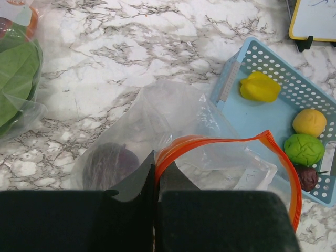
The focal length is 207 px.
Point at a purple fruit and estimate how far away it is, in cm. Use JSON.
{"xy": [107, 165], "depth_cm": 33.4}
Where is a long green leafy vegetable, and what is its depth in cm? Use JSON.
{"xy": [15, 73], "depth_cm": 24.5}
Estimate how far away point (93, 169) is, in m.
0.325
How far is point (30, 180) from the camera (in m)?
0.294
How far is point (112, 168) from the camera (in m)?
0.336
